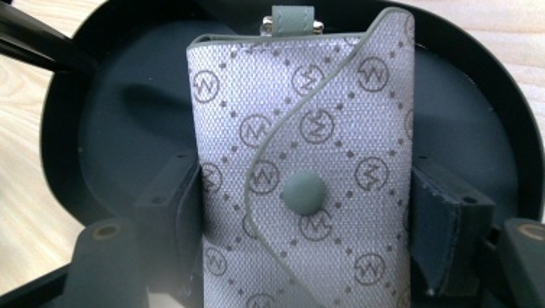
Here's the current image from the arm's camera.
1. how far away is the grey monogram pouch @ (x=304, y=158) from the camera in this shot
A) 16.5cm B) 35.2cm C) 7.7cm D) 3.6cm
C
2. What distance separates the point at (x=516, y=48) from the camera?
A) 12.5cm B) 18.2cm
A
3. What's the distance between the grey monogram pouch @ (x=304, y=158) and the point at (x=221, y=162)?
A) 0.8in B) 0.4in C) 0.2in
A
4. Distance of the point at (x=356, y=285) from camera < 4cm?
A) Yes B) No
B
